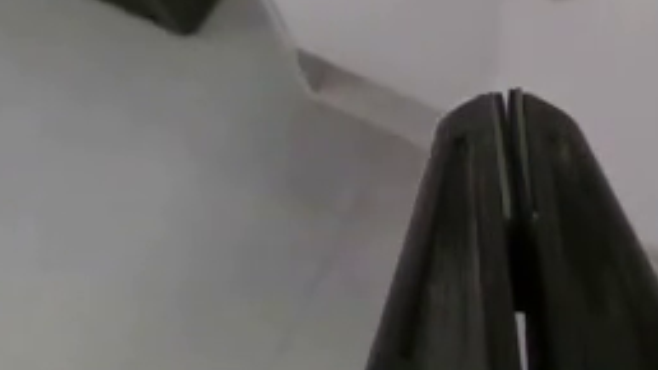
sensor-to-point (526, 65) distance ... 66.9 cm
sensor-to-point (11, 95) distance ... 128.5 cm
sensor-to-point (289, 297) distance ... 109.9 cm
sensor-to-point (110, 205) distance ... 119.8 cm
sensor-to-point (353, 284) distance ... 108.2 cm
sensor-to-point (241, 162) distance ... 116.8 cm
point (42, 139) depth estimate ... 125.5 cm
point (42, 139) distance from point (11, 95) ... 8.9 cm
